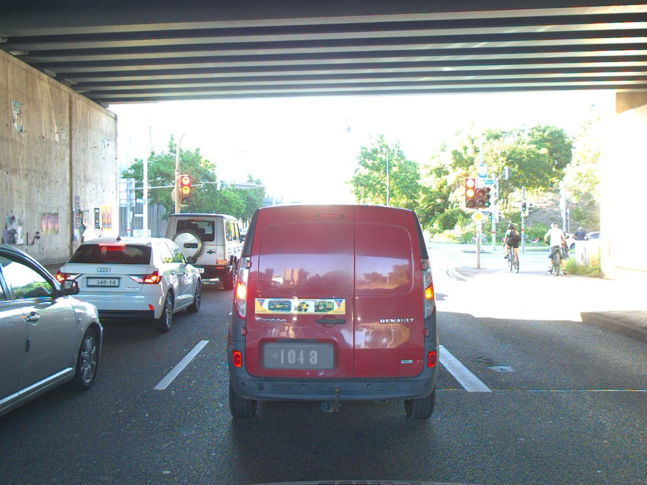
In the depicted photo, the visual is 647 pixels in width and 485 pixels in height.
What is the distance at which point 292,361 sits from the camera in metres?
5.03

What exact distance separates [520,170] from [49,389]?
68211mm

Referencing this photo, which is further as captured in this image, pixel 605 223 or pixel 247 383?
pixel 605 223

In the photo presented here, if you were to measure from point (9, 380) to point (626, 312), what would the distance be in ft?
34.6

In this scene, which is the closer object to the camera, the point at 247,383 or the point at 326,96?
the point at 247,383

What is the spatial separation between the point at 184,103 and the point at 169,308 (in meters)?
10.9

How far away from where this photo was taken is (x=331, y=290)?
5048 mm

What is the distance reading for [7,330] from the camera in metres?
4.54

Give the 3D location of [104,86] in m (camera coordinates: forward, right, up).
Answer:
(17.64, -5.88, 4.00)

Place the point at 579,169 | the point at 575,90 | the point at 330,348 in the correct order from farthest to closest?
the point at 579,169
the point at 575,90
the point at 330,348

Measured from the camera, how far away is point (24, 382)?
4948 mm

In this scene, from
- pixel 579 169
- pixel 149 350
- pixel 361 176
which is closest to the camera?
pixel 149 350

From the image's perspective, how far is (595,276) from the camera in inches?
771

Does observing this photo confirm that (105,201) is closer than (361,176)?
Yes

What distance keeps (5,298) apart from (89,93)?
15.4 meters

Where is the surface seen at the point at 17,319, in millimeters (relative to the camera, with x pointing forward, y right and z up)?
(4802, -2227, -539)

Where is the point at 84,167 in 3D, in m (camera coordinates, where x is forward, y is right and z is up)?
(17.35, -6.30, 1.89)

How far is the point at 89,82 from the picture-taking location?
674 inches

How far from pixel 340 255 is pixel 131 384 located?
3.00 m

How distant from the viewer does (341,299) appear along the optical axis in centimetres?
510

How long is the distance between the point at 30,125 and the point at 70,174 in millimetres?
2522

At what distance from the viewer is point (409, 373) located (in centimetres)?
510

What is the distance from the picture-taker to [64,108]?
16.0m
